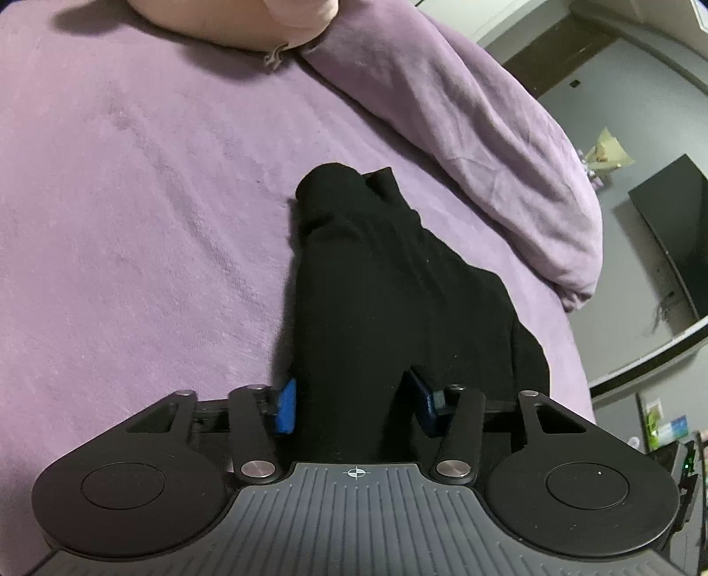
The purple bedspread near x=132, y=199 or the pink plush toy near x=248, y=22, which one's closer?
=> purple bedspread
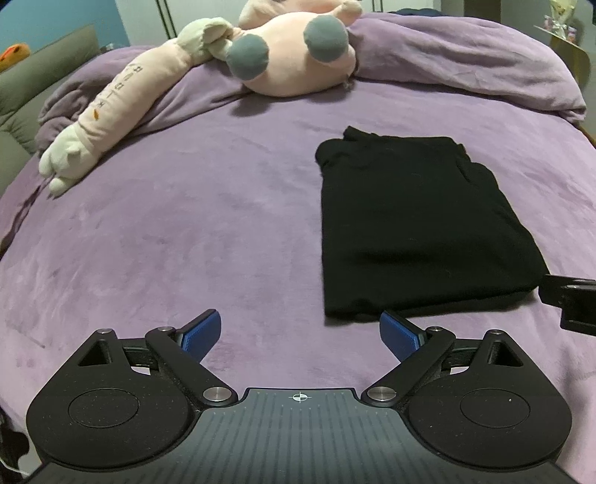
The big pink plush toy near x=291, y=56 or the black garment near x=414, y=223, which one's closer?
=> black garment
